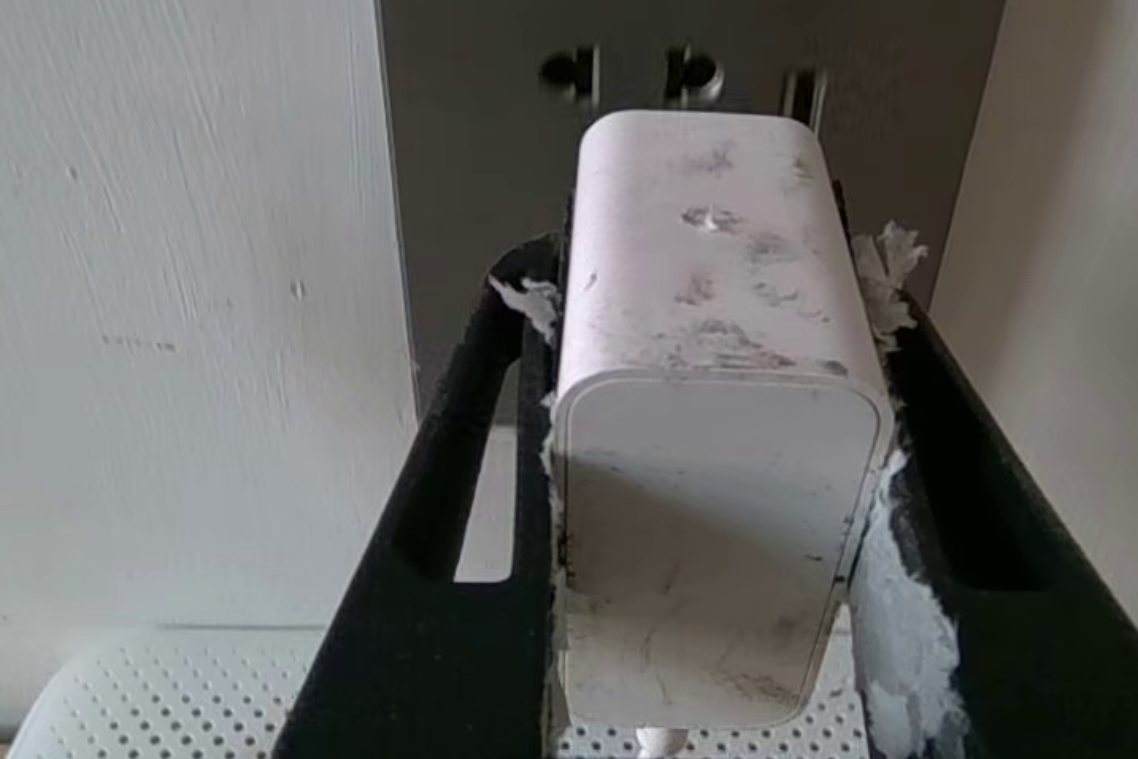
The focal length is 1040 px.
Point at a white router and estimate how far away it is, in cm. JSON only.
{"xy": [137, 751], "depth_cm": 19.5}
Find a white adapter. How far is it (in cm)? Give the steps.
Location: (719, 415)
Opposite edges: (552, 412), (892, 436)
Size in pixels = √((892 − 552)² + (436 − 412)²) = 341 px
True size ≈ 2.9 cm
Distance = focal length × true size / size in pixels = 1040 × 2.9 / 341 = 8.8 cm
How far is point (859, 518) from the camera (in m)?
0.092
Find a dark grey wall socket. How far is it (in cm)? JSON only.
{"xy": [473, 50], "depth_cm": 14.3}
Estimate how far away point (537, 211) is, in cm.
15.6
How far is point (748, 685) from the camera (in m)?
0.108
